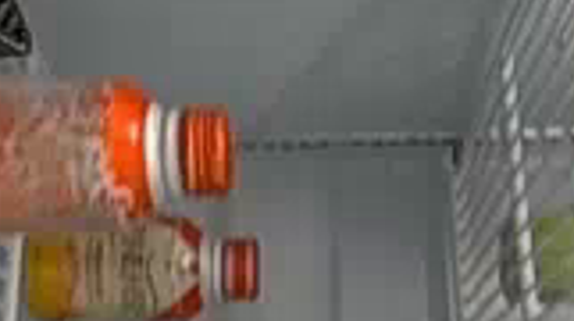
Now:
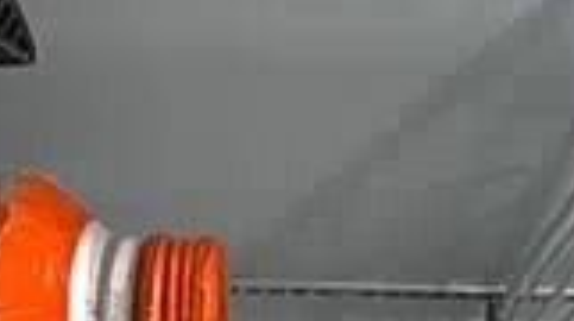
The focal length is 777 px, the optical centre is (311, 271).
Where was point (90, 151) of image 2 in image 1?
[138, 50]
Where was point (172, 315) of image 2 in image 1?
[201, 153]
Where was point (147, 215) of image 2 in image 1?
[183, 93]
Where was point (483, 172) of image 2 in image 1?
[426, 47]
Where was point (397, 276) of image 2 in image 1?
[378, 129]
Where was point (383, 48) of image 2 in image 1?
out of view
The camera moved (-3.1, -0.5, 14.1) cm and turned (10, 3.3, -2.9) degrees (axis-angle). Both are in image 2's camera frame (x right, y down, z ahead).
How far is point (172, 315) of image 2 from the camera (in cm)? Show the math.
In image 1: (201, 153)
Lens distortion: small
With the camera's turn undone = (201, 153) rotated by (-10, -3.3, 2.9) degrees = (159, 282)
Parallax in y = 282 - 315 = -33 px
Pixels from centre = 282 - 271 = 11 px
Depth = (focal length * move down - pixels from centre * move ahead) / parallax = (777 * (-0.5) - 11 * 14.1) / (-33) = (-388.5 - 155.1) / (-33) = -543.6 / (-33) = 16.5 cm
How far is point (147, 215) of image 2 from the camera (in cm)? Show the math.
In image 1: (183, 93)
Lens distortion: small
With the camera's turn undone = (183, 93) rotated by (-10, -3.3, 2.9) degrees = (146, 223)
Parallax in y = 223 - 215 = 8 px, too small to triangulate
Depth by eye: about 39.0 cm
